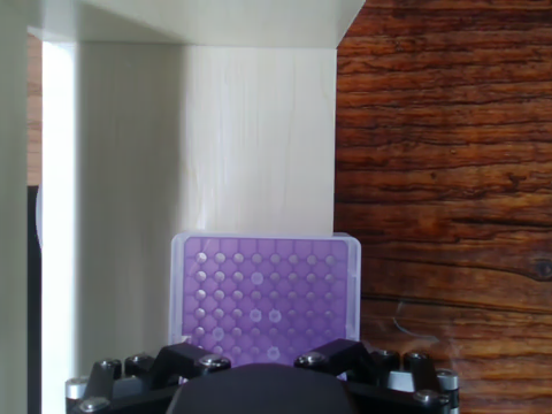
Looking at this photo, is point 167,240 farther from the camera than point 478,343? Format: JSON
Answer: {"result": false}
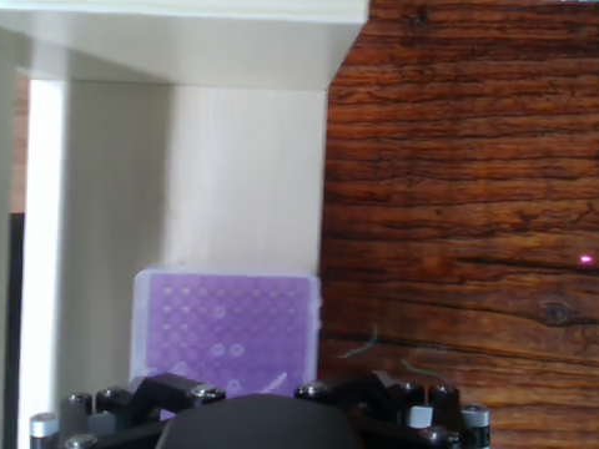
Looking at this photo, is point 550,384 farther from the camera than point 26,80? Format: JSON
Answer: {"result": true}
